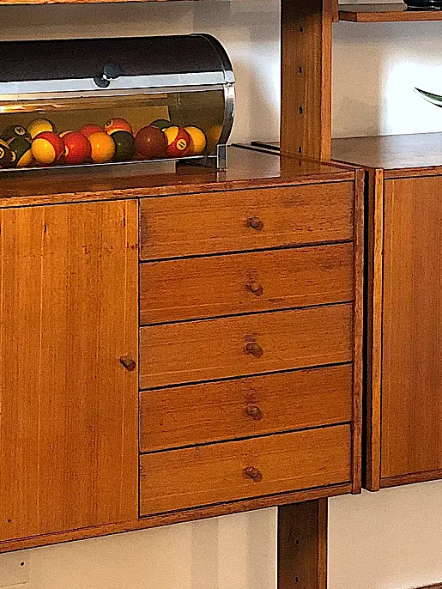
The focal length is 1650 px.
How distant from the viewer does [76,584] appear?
10.0 ft

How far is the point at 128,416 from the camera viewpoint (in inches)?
102

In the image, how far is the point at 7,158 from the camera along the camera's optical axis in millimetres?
2547

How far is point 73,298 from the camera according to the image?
253cm

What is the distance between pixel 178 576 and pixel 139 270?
2.68ft

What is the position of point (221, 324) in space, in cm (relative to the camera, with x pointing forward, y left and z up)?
(264, 0, -5)

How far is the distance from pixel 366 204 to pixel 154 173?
359mm

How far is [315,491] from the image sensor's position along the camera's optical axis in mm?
2776

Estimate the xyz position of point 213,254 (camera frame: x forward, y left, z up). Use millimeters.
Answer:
(2617, 12, 63)

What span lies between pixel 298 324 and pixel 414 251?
25 centimetres

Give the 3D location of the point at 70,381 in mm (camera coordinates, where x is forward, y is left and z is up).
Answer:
(2548, 227, -131)

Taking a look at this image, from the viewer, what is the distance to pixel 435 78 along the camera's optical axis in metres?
3.20

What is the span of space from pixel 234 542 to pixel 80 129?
0.98 m

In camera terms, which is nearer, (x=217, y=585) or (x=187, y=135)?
(x=187, y=135)

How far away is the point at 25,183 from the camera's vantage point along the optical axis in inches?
101

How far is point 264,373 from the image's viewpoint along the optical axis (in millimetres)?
2692

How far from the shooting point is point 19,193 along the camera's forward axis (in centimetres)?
250

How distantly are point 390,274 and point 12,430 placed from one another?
69cm

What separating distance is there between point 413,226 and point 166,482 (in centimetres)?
59

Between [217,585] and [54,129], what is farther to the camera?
[217,585]
